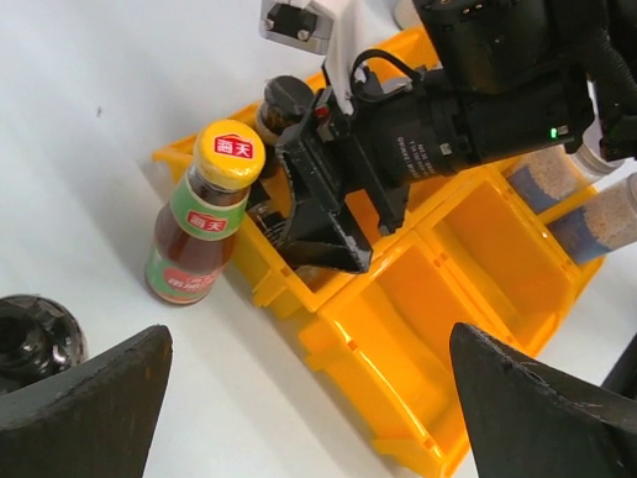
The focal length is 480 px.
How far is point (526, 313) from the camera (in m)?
0.514
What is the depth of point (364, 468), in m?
0.400
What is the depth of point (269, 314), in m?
0.409
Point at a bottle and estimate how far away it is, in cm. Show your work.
Pixel: (196, 226)
Edges: (170, 200), (240, 225)
Apparent size = √((240 - 170)² + (225 - 200)²) = 74 px
Actual size ≈ 4.1 cm
Depth = focal length × actual size / apparent size = 480 × 4.1 / 74 = 26.6 cm
